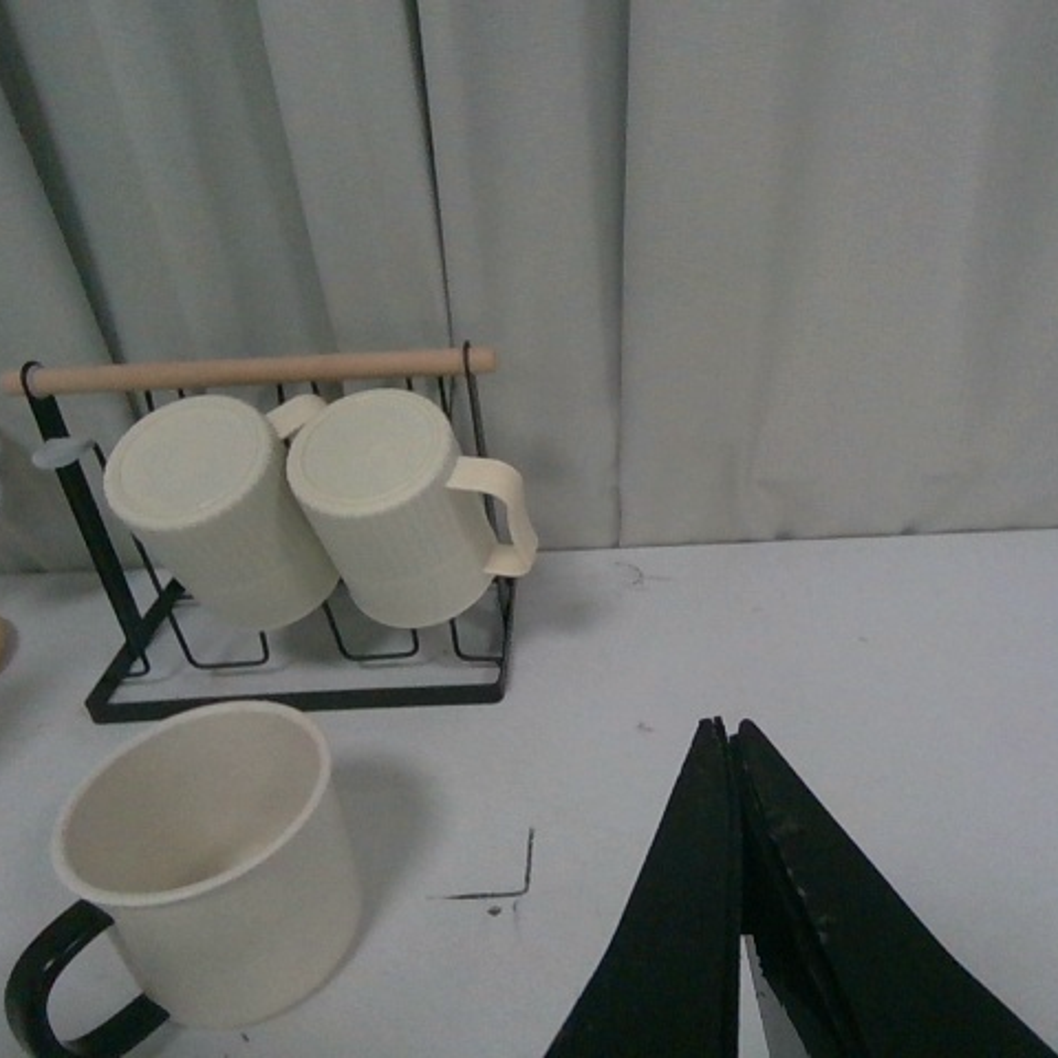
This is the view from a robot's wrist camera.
Does the width of the cup near column 382, row 479 exceed 0.1m? Reply YES or NO. -> NO.
Estimate the actual length of the cup near column 382, row 479. -> 0.114m.
